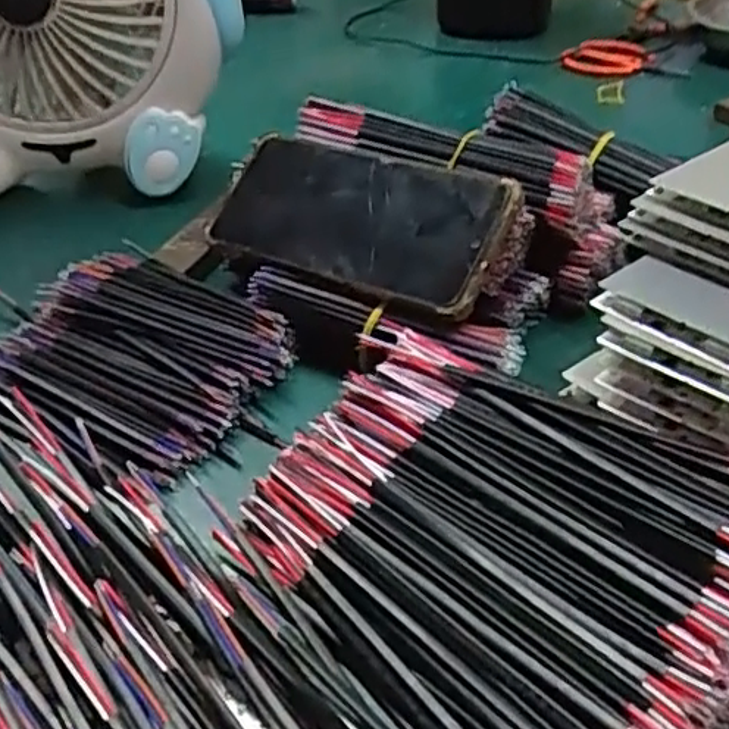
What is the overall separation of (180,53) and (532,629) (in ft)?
1.377

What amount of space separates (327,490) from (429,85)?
604mm

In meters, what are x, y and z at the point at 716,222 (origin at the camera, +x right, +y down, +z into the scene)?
(0.144, -0.058, 0.351)

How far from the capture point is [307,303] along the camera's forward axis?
43.9 centimetres

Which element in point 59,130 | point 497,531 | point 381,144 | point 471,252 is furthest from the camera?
point 59,130

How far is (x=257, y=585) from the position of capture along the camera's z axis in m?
0.325

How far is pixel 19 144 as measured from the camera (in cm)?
59.6

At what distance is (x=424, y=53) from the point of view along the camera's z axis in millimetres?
866

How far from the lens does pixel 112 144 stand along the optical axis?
591mm

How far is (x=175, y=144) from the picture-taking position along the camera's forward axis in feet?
1.929

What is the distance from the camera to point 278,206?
1.547 feet

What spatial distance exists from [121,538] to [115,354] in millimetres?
136

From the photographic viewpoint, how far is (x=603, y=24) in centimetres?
86.3

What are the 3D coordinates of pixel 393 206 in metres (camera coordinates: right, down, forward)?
(0.014, -0.079, 0.428)

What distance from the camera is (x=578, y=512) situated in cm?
31.4

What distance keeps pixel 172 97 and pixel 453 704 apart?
0.459m

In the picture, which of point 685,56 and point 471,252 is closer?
point 471,252

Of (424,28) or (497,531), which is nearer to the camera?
(497,531)

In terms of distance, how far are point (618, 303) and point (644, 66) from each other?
0.493m

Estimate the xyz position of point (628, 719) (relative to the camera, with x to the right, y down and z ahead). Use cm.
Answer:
(8.1, 10.8, 26.8)

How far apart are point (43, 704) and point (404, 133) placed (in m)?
0.349

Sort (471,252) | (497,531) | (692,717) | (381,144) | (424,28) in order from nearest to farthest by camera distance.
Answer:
(692,717) → (497,531) → (471,252) → (381,144) → (424,28)

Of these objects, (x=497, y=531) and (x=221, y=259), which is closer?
(x=497, y=531)
